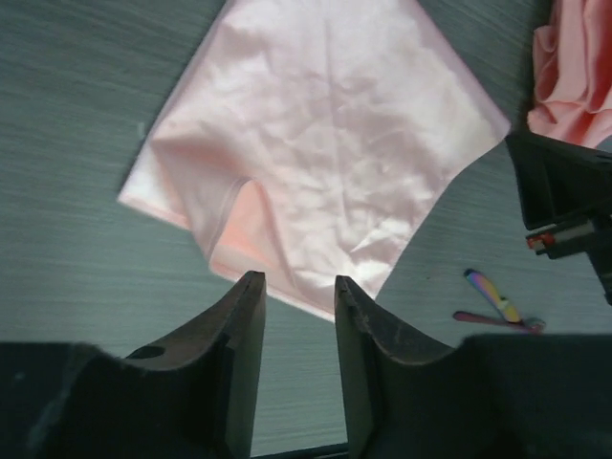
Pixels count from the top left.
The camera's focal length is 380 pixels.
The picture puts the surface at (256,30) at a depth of 24 cm.
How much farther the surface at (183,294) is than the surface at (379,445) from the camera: 23 cm.
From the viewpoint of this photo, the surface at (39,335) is 27 cm away.
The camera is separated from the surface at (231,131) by 26 cm.
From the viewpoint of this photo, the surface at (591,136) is 36 cm away.
